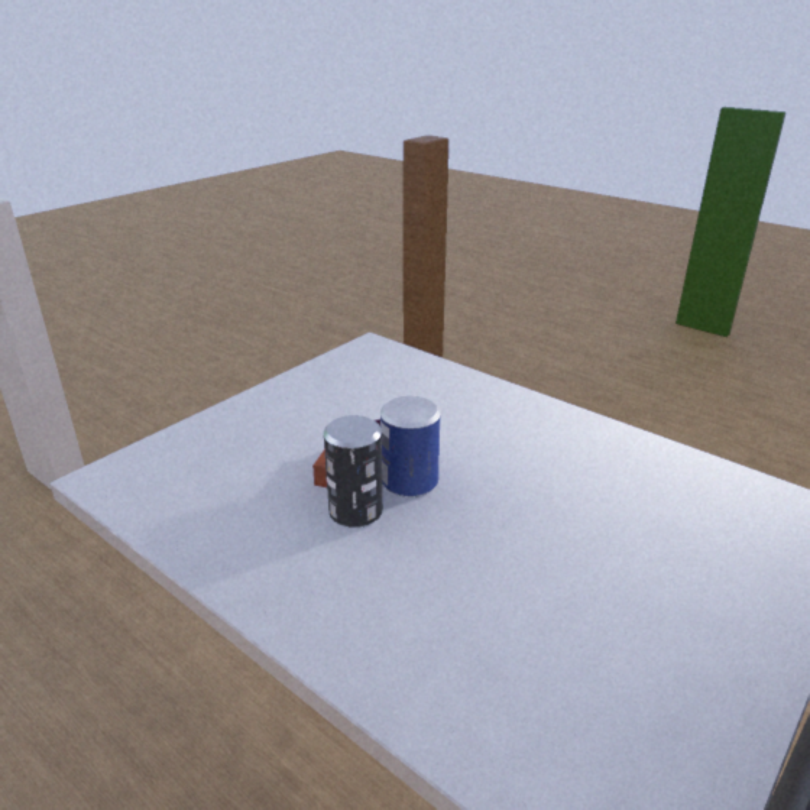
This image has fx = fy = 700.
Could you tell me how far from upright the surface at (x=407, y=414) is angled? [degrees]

90

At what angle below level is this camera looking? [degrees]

30

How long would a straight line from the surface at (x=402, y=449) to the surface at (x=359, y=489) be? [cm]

7.9

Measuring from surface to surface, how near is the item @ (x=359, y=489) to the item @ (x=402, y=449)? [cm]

2.2

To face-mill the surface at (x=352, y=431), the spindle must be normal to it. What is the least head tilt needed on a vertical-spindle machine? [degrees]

0

